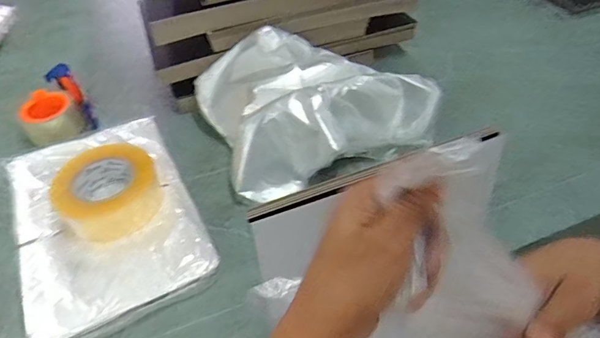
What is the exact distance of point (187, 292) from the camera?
1.642ft

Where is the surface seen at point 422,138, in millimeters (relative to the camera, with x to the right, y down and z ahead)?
(191, -47, 658)

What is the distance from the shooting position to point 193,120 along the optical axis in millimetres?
743

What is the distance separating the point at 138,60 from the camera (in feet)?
2.85

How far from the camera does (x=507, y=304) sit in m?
0.25

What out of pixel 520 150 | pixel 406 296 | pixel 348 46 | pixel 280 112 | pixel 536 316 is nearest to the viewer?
pixel 406 296

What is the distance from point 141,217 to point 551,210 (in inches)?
22.78

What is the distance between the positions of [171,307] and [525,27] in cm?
95.8

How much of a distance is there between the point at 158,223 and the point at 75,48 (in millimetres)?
583

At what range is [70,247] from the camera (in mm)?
534

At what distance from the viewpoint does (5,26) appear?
37.28 inches

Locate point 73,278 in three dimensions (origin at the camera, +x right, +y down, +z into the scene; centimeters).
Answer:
(-27.1, 13.1, 50.4)

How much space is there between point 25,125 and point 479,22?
963 millimetres

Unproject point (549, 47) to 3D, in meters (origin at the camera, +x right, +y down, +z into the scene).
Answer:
(0.547, -0.266, 0.924)

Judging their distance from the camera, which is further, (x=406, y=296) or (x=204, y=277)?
(x=204, y=277)

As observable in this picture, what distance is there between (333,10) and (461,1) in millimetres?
470

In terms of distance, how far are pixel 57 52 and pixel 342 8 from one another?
2.063 feet

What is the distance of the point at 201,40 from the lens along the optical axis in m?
0.67

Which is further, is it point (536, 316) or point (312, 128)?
point (312, 128)

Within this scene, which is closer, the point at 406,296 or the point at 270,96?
the point at 406,296

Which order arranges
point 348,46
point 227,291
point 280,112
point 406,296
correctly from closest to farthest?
point 406,296
point 227,291
point 280,112
point 348,46

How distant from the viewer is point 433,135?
26.79 inches

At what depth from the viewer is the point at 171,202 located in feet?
1.95
